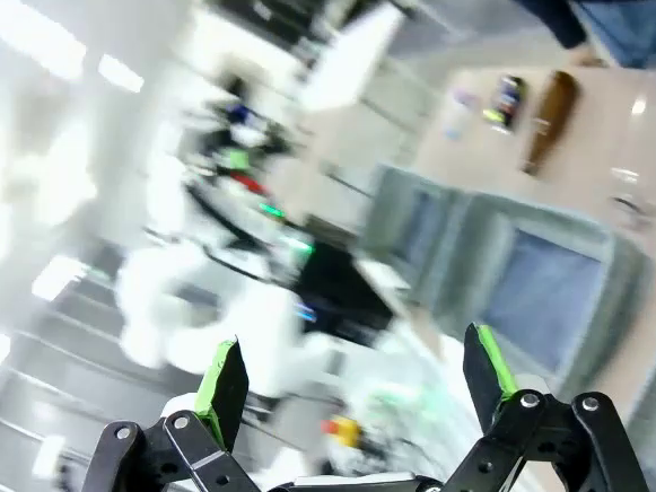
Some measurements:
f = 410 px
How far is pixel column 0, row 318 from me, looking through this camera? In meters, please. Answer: 2.63 metres
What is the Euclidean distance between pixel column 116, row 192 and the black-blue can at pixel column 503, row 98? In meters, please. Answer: 5.25 metres
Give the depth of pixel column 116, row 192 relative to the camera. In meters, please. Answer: 4.92 metres
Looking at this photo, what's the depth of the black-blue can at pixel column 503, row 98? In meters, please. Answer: 0.72 metres
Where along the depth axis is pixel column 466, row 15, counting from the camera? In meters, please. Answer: 2.77 metres
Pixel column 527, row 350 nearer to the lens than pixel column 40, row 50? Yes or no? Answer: yes
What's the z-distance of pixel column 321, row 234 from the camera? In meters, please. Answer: 2.11 metres
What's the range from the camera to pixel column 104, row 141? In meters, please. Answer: 3.74 metres
